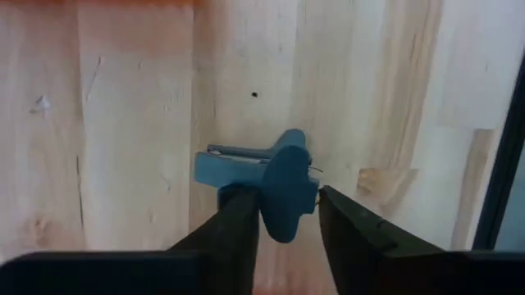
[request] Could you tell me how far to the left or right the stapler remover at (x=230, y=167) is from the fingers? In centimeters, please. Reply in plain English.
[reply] Relative to the jaws, the side-to-side position of the stapler remover at (x=230, y=167) is 2.4 centimeters left.
